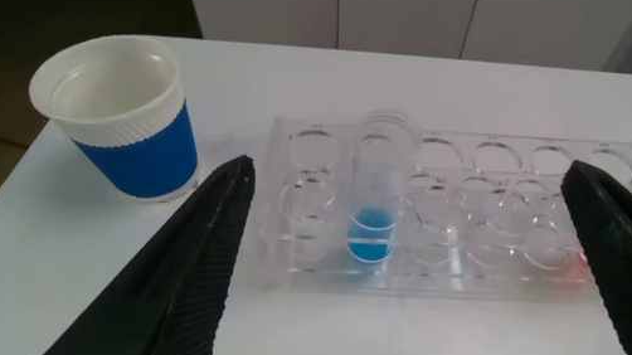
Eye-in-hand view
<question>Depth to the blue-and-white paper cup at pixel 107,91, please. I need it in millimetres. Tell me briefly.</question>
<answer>The blue-and-white paper cup at pixel 107,91 lies at roughly 254 mm from the camera.</answer>
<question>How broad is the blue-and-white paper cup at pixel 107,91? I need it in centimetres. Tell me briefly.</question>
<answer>Measured across, the blue-and-white paper cup at pixel 107,91 comes to 7.6 cm.</answer>
